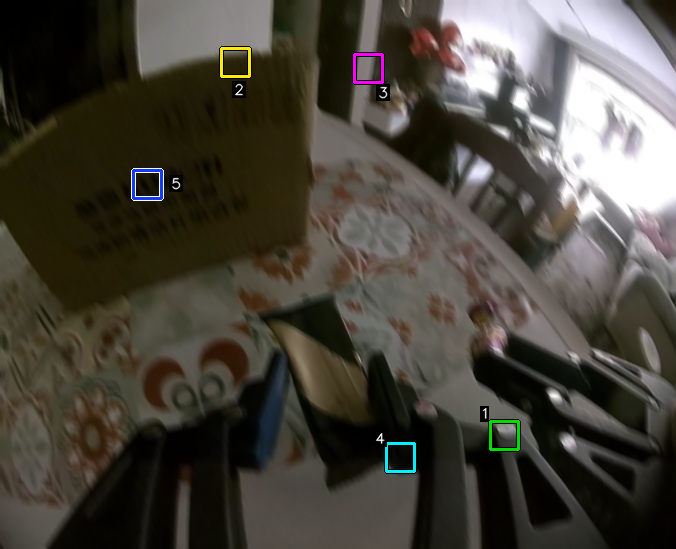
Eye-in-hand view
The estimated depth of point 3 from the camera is 188.7 centimetres.
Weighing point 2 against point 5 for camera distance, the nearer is point 2.
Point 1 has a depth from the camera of 6.1 centimetres.
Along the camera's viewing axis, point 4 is 6.2 centimetres out.
